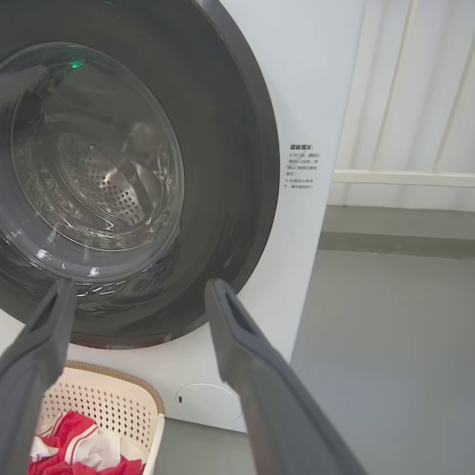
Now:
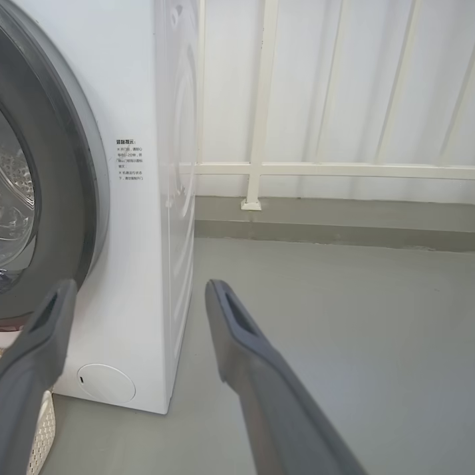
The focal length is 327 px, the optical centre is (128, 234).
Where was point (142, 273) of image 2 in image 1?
[287, 287]
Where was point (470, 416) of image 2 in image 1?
out of view
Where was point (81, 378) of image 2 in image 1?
[180, 398]
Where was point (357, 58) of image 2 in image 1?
[420, 67]
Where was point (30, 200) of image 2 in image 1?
[158, 207]
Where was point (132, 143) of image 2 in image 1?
[308, 149]
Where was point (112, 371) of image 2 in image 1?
[223, 390]
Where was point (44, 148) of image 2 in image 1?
[223, 152]
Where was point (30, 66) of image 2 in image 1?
[235, 62]
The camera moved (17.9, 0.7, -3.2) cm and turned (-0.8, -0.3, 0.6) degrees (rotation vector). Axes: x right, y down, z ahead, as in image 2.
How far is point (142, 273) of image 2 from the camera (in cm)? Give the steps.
Match in image 1: (287, 287)
Lens distortion: small
With the camera's turn undone = (287, 287) rotated by (0.8, 0.3, -0.6) degrees = (289, 281)
Shift in x = 289 - 142 = 147 px
Pixels from centre = 289 - 128 = 161 px
Depth = (focal length · move right - pixels from centre · move ahead) / shift = (327 · 17.9 - 161 · (-3.2)) / 147 = (5853.3 - (-515.2)) / 147 = 6368.5 / 147 = 43.3 cm
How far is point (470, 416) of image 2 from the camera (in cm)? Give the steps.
Match in image 1: out of view, so can't triangulate
Depth by eye ≈ 51.2 cm
